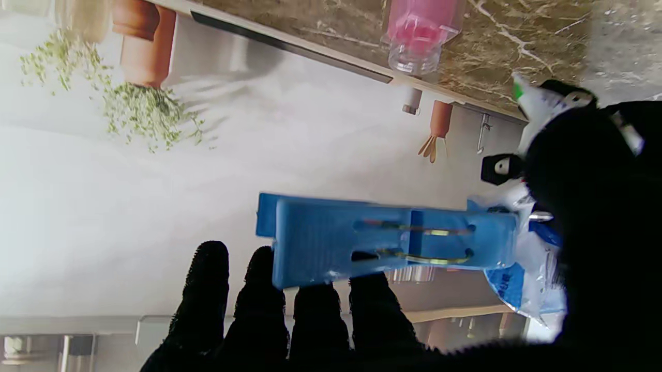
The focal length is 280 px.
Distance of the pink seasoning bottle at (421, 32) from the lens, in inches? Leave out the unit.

10.3

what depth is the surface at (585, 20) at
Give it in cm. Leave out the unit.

35.1

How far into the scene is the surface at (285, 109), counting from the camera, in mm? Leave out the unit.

668

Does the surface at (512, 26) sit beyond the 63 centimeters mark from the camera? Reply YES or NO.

NO

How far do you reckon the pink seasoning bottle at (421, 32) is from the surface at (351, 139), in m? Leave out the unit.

0.470

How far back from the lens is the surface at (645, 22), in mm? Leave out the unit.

332

